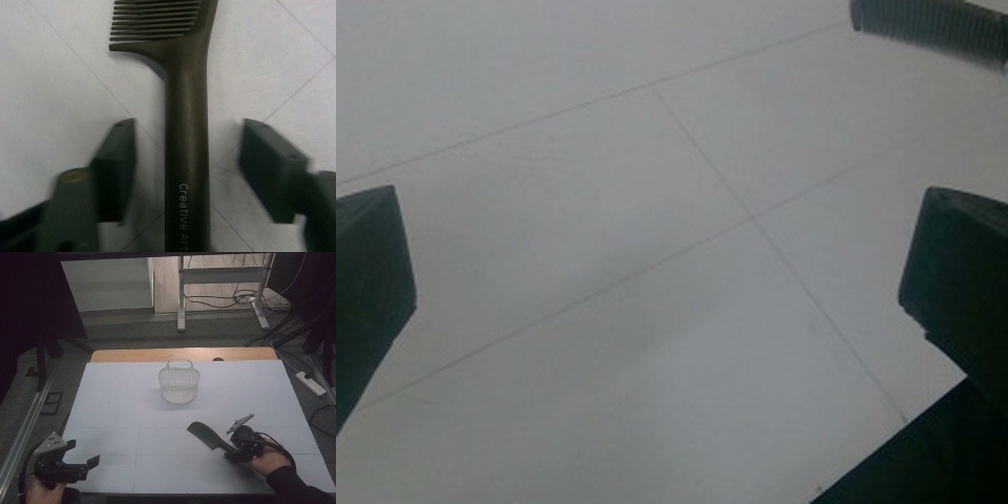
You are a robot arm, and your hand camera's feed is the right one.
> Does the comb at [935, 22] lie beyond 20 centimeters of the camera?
yep
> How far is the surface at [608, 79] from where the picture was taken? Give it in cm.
Approximately 26.9 centimeters.
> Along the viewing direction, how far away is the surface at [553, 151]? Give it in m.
Close to 0.239 meters.
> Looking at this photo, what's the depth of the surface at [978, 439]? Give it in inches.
Depth: 8.7 inches.
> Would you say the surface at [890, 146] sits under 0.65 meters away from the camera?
yep
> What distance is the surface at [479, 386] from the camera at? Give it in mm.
Its depth is about 181 millimeters.
